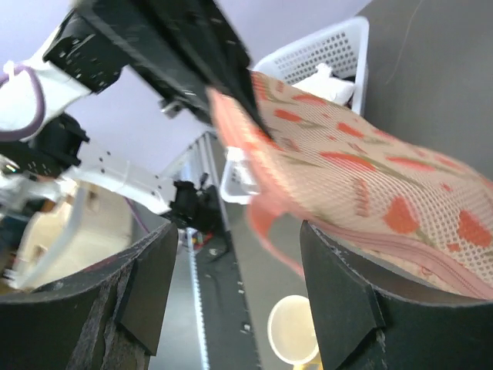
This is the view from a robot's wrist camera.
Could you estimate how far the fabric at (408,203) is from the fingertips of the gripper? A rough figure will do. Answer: 9 cm
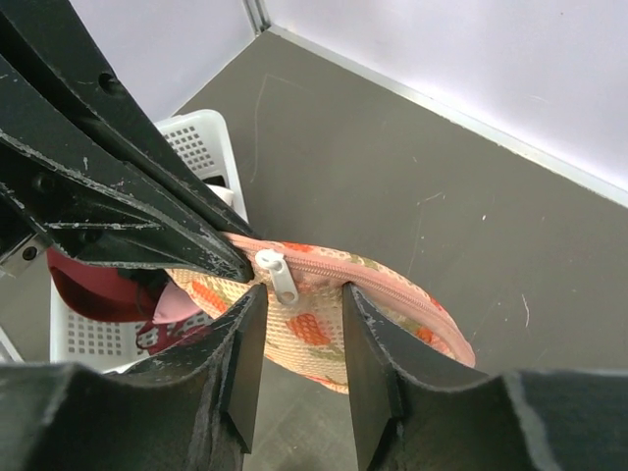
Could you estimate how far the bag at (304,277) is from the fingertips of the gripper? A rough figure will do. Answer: 1 cm
